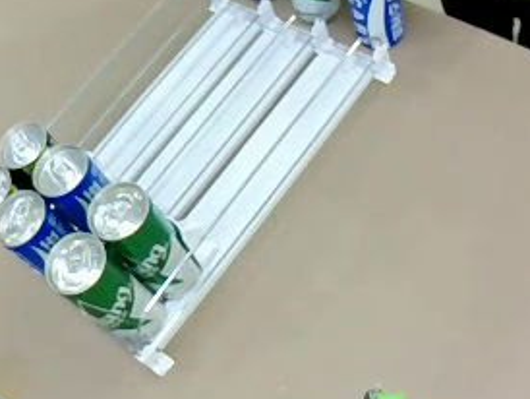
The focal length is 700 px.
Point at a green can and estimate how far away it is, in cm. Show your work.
Location: (82, 274)
Edges: (81, 308), (121, 268)
Size in the image = √((121 − 81)² + (308 − 268)²) = 57 px
Actual size ≈ 4.5 cm
Depth = focal length × actual size ÷ size in the image = 700 × 4.5 ÷ 57 = 55.3 cm
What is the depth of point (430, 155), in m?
0.63
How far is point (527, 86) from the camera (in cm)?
62.7
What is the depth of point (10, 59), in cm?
90.6
